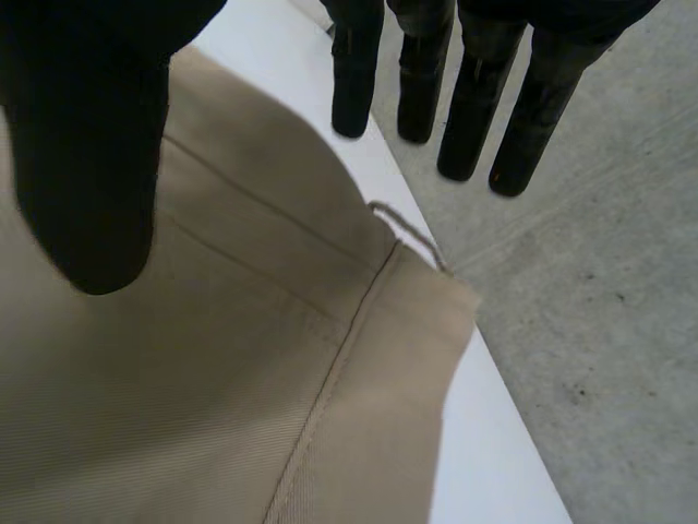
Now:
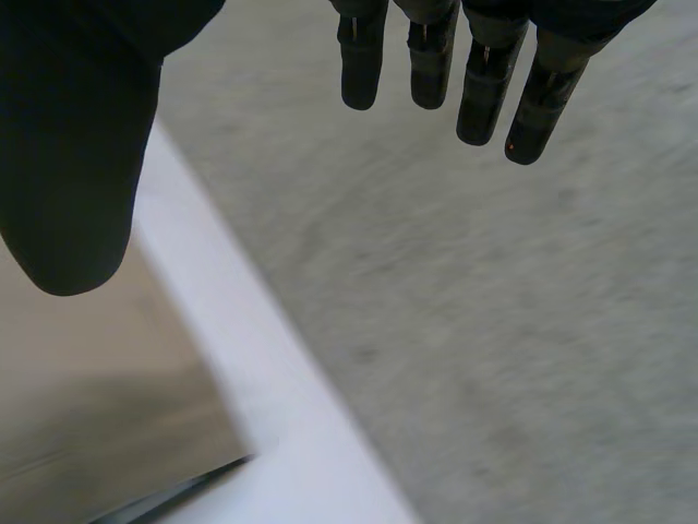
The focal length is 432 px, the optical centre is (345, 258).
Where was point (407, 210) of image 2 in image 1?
[659, 230]
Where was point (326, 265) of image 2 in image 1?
[538, 282]
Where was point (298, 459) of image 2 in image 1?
[491, 500]
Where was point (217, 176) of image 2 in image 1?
[425, 172]
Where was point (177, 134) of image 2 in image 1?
[389, 128]
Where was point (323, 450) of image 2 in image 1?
[516, 496]
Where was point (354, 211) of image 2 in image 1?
[584, 224]
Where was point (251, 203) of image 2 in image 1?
[458, 203]
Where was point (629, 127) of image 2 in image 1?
out of view
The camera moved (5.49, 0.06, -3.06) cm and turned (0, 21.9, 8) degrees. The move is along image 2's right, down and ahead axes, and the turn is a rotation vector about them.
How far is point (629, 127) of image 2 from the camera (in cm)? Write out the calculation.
In image 1: out of view, so can't triangulate
Estimated depth ≈ 51.6 cm
